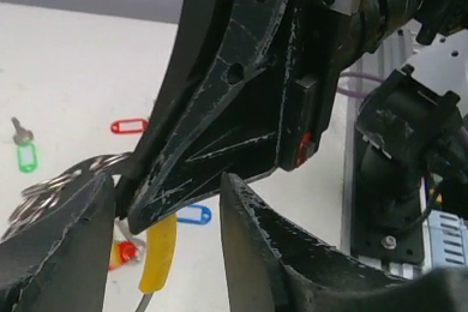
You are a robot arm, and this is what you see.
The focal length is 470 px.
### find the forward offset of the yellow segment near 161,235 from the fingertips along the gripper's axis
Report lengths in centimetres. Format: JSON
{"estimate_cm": 2.3}

